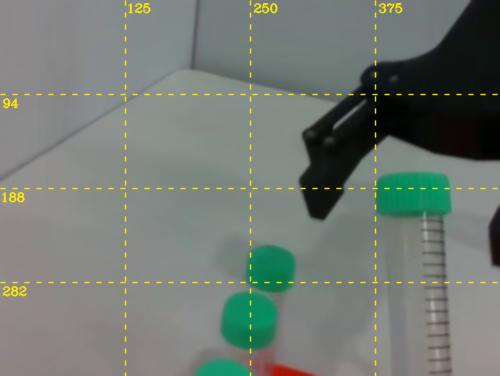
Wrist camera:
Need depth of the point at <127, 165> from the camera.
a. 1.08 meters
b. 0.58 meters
b
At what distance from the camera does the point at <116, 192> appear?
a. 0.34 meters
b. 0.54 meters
b
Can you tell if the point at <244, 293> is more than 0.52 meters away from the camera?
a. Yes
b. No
b
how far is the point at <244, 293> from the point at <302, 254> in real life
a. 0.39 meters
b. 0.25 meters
b
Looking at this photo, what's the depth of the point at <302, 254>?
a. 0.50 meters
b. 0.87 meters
a
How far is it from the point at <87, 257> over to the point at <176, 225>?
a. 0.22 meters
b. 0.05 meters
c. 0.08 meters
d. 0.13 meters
c
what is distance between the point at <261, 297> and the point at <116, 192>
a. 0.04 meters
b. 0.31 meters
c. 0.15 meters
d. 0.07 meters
b
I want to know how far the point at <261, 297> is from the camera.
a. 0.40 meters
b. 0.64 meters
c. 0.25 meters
c
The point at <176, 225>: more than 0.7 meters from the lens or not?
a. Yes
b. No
b
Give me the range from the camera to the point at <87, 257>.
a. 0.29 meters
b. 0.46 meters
b
